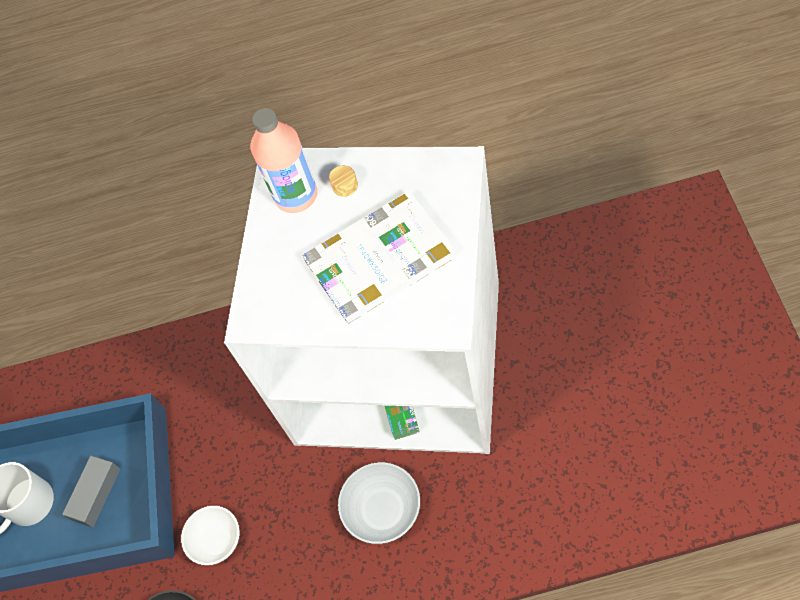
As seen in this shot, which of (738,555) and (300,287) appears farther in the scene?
(738,555)

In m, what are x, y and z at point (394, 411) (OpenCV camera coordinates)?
(-0.009, 0.181, 1.676)

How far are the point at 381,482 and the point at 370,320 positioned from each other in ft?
1.359

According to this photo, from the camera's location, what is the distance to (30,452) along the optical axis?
1.781 m

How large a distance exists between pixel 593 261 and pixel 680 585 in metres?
1.001

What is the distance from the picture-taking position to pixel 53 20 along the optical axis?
138.98 inches

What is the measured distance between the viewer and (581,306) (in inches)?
69.61

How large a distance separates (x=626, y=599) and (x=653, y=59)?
5.272 ft

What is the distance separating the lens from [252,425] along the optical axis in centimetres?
175.0

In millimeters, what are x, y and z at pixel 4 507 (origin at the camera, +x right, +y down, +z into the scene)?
(-663, 348, 1726)

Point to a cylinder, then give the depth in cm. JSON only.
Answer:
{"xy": [343, 181], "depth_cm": 142.2}

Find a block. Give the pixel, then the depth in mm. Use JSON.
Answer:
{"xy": [91, 491], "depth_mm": 1691}

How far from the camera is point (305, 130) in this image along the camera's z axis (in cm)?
316.6

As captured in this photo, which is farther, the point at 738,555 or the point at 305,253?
the point at 738,555

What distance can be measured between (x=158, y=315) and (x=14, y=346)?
427 mm

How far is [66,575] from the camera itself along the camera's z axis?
1655 mm

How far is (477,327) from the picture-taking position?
4.599 feet

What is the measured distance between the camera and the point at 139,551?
160.7 cm

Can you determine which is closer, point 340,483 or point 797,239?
point 340,483
